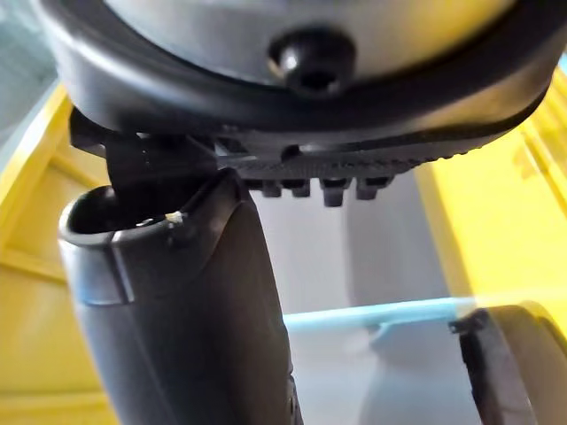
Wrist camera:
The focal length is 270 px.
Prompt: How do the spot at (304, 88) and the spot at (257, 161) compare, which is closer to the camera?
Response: the spot at (304, 88)

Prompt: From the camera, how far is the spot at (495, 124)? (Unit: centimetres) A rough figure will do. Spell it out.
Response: seven centimetres

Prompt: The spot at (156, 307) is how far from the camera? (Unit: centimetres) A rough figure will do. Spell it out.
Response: five centimetres

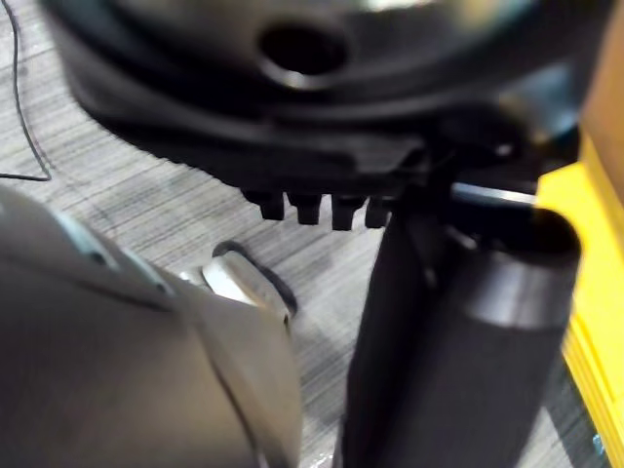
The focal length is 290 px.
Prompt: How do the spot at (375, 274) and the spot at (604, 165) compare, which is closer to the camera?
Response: the spot at (375, 274)

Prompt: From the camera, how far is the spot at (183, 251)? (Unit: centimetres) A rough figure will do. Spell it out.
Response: fifty-four centimetres

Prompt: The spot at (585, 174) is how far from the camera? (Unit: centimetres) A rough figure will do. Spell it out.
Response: forty-five centimetres

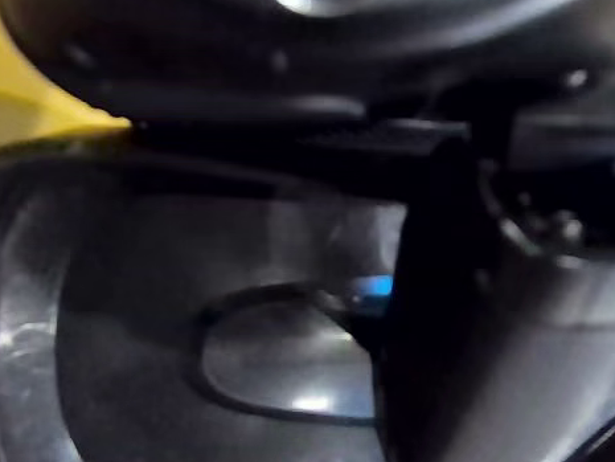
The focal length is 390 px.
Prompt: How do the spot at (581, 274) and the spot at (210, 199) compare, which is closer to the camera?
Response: the spot at (581, 274)

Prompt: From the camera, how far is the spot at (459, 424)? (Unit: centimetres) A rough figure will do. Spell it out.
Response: six centimetres

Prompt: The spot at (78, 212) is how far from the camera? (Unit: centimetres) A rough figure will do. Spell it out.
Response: nine centimetres

